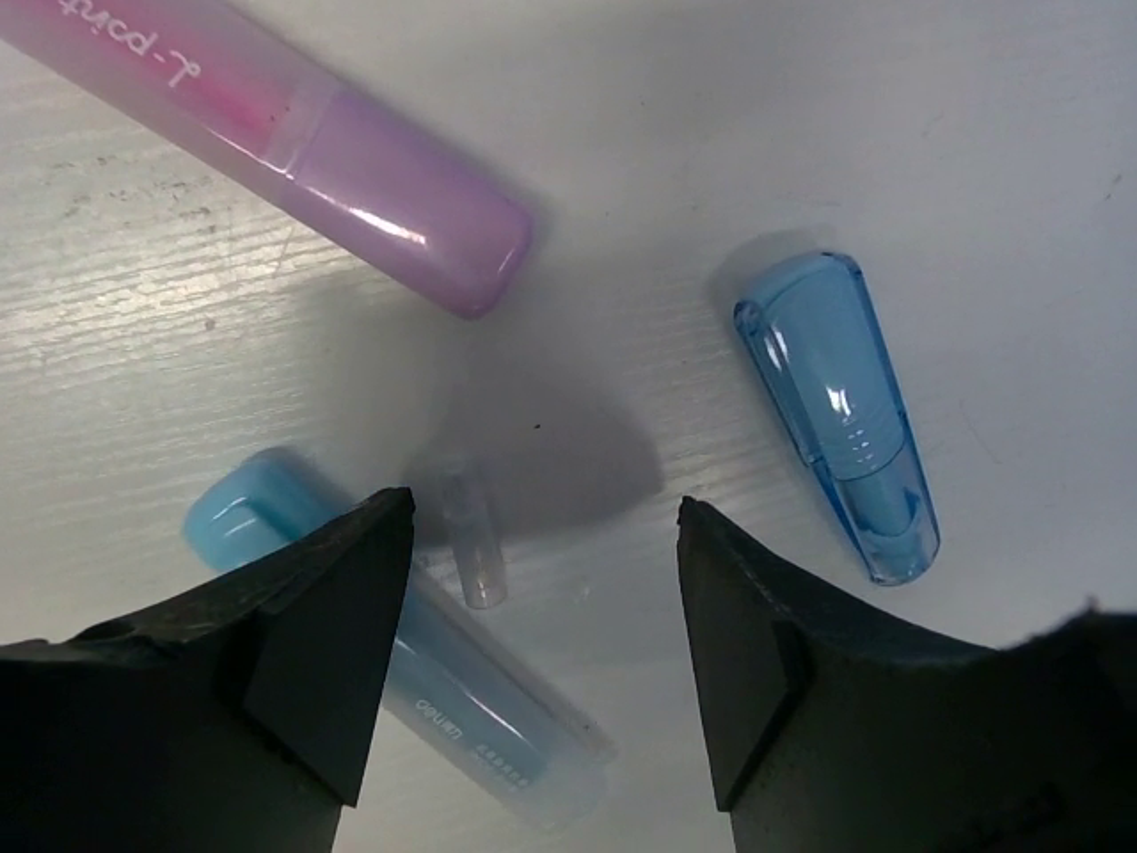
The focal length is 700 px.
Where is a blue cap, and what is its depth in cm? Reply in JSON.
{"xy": [844, 418], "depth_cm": 14.9}
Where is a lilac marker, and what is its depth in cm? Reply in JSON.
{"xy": [302, 134], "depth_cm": 11.4}
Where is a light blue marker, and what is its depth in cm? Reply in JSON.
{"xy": [427, 667], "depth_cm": 15.4}
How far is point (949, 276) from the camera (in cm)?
15.7
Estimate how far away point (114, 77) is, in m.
0.112
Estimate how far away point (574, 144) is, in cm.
13.6
